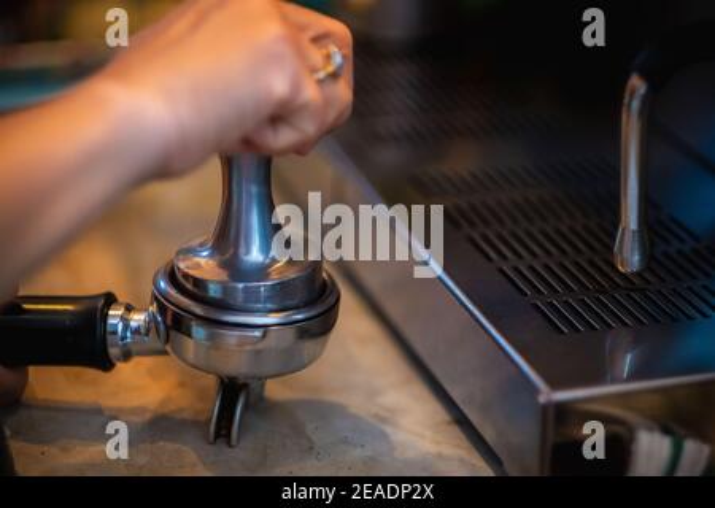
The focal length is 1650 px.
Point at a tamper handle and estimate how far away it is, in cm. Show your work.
Pixel: (245, 213)
Edge pixels: (243, 270), (247, 154)
Size in pixels = sqrt((247 - 243)^2 + (270 - 154)^2) = 116 px
Actual size ≈ 4.5 cm
Distance from the camera = focal length * actual size / size in pixels = 1650 * 4.5 / 116 = 64.0 cm
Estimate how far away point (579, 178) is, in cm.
83.5
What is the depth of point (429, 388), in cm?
73.2
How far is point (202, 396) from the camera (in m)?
0.72
